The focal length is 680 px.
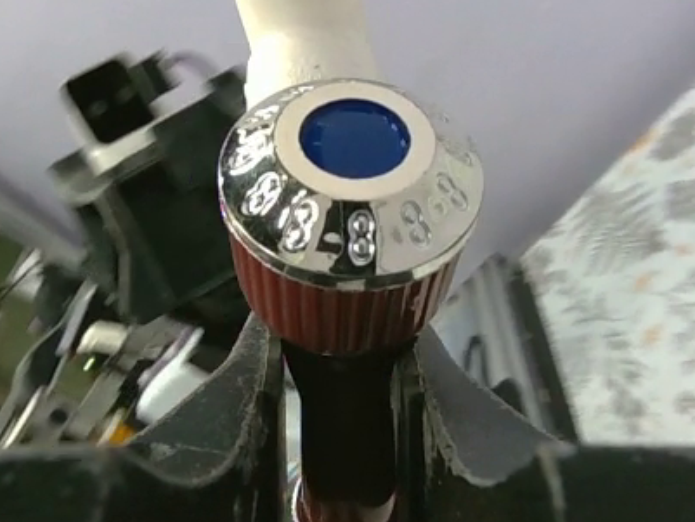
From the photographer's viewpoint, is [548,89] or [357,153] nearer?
[357,153]

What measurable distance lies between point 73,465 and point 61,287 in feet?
2.776

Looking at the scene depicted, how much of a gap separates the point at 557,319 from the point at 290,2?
0.535 meters

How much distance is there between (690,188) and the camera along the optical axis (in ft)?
1.867

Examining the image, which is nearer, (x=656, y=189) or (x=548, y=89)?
(x=656, y=189)

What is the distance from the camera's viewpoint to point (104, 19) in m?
0.686

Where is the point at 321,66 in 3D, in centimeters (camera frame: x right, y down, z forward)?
(-0.6, -4.6, 16.0)

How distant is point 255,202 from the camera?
94 millimetres

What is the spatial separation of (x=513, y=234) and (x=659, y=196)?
0.225 m

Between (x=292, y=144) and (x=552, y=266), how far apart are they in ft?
2.091

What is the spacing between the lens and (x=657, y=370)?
0.495 m

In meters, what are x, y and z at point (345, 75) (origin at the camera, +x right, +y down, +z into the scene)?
(0.000, -0.044, 0.161)

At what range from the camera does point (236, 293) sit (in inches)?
15.20

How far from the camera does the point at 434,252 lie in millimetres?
92

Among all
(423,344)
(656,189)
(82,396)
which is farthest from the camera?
(82,396)

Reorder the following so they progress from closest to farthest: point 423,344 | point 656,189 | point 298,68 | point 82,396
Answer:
point 423,344 → point 298,68 → point 656,189 → point 82,396

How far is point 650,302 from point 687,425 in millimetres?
120

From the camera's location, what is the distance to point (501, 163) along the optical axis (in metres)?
0.763

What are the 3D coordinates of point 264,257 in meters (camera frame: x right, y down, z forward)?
(-0.011, -0.001, 0.093)

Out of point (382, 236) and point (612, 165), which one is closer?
point (382, 236)

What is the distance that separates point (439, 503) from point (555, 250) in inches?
25.89

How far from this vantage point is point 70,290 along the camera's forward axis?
2.689 feet

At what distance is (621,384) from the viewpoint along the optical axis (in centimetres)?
52.1
